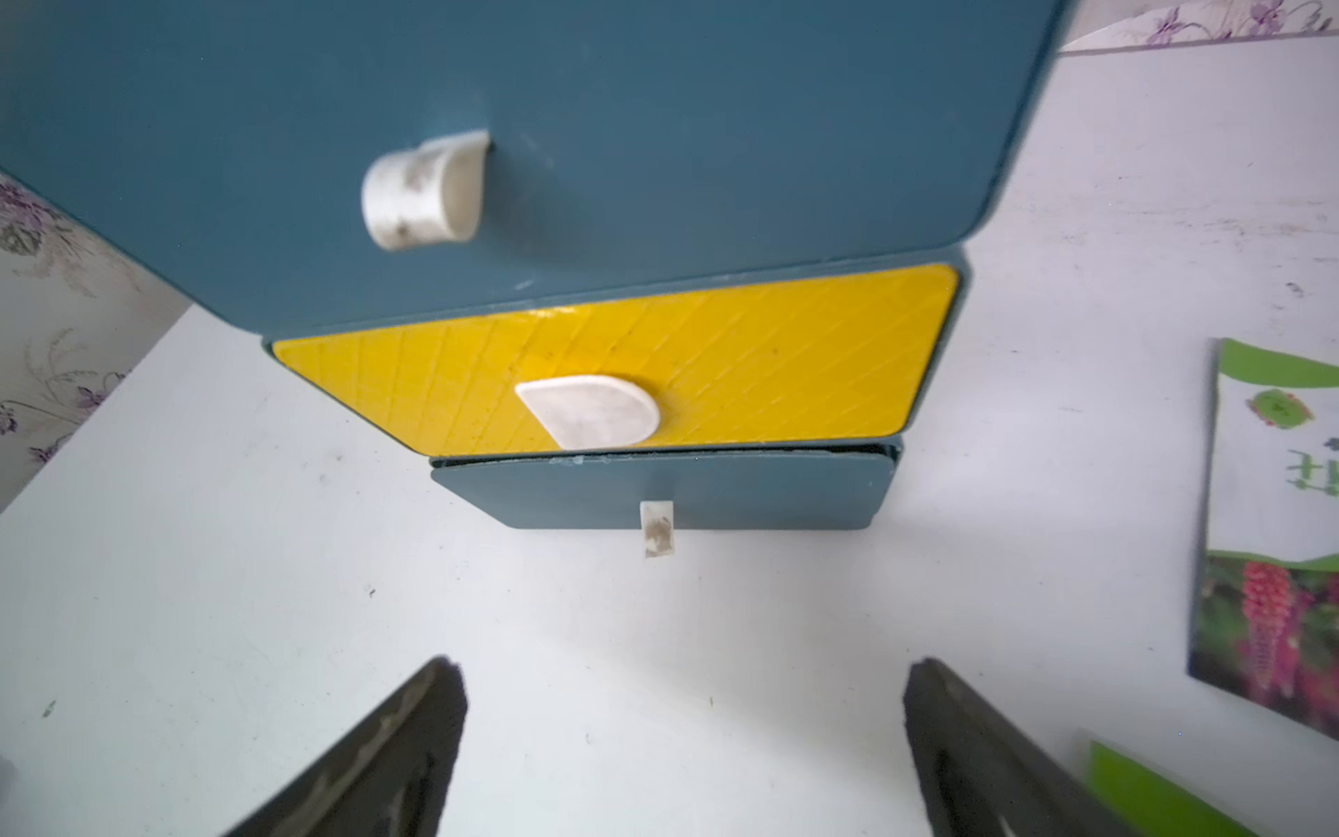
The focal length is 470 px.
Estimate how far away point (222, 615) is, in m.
0.271
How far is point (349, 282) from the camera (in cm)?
11.1
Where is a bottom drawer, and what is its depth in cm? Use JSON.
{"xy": [760, 486], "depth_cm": 18.1}
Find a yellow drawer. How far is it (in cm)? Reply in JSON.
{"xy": [778, 361], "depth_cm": 12.1}
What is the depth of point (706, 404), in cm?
13.9
